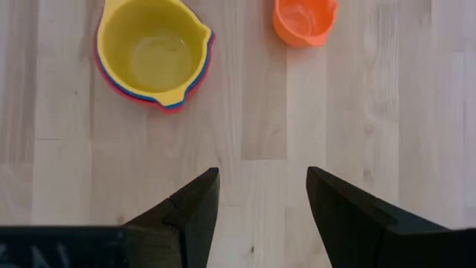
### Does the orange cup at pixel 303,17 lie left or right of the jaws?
right

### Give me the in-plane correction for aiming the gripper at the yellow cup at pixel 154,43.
left by 0.089 m, then up by 0.057 m

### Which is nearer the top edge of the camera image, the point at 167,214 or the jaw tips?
the jaw tips

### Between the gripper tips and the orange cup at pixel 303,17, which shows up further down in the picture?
the gripper tips

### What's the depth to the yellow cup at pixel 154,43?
roughly 0.222 m

